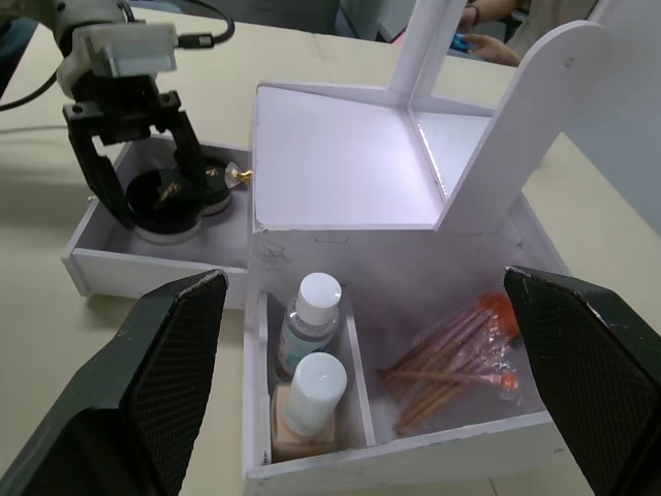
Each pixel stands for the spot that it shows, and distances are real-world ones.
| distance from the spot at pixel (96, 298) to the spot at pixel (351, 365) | 206 millimeters |
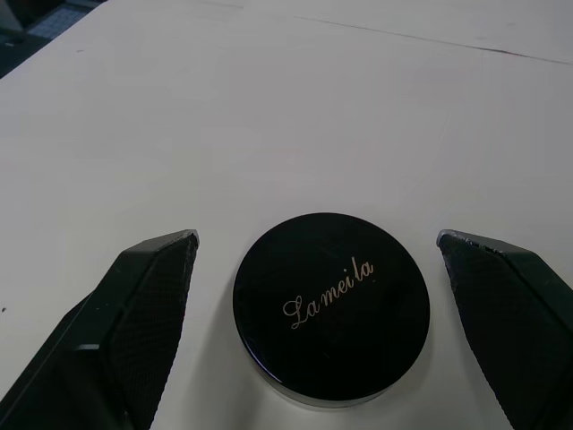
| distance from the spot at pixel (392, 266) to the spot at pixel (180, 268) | 59 millimeters |
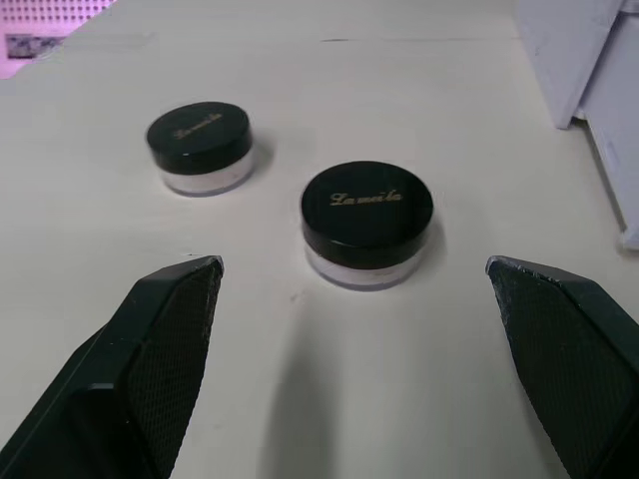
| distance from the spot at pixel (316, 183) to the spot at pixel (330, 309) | 56 millimeters |
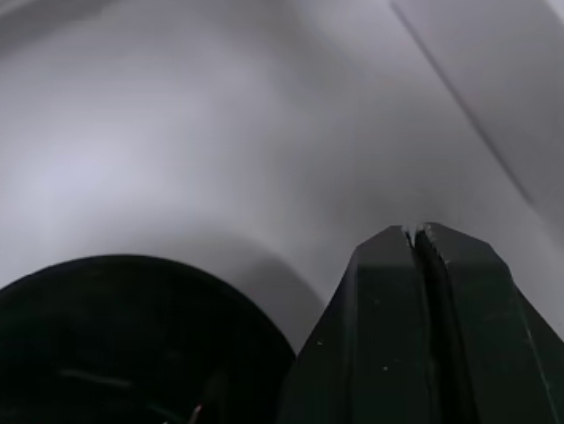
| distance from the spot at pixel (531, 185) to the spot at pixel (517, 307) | 65 millimeters |
